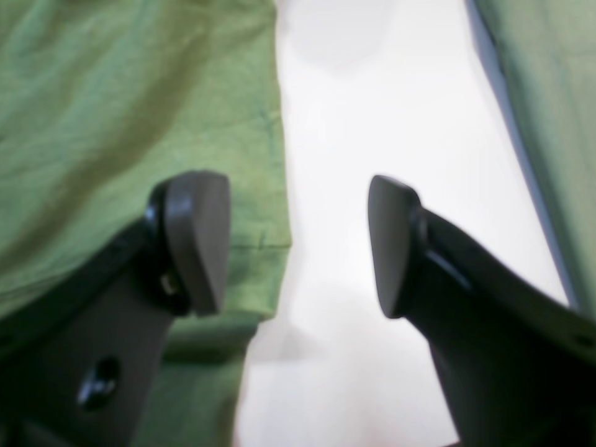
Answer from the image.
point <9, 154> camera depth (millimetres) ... 161
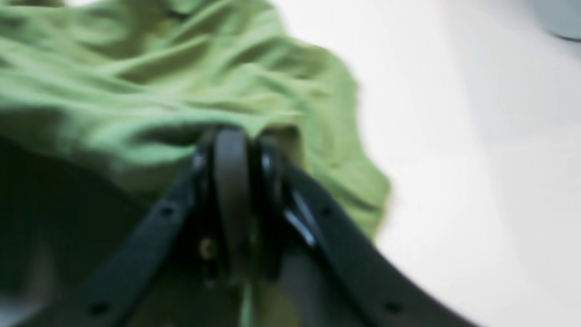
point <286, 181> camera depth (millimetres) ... 93
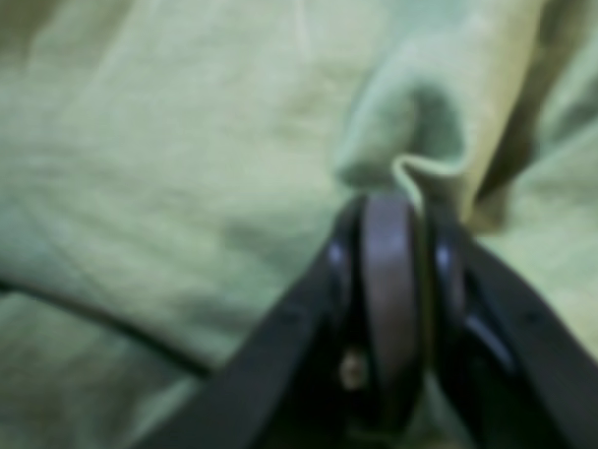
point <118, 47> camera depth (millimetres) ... 149
